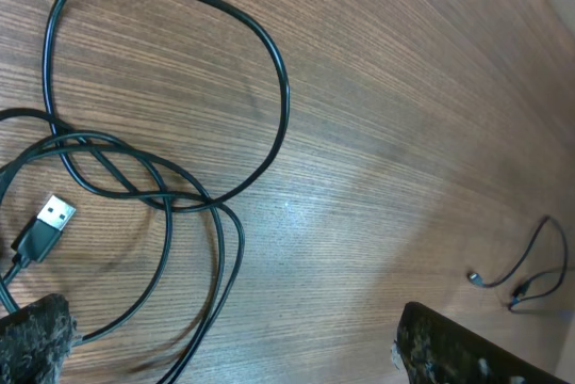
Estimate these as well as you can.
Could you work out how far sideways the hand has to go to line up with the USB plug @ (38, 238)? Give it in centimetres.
left by 9.0
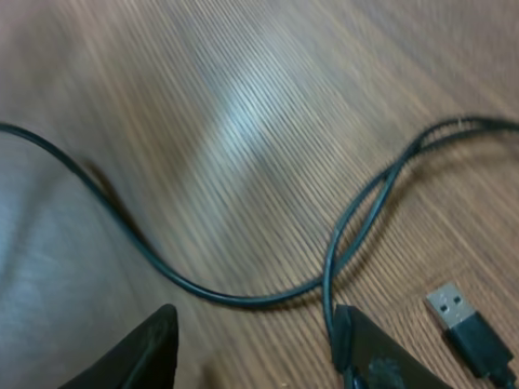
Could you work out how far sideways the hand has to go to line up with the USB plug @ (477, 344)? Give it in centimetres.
right by 7.4
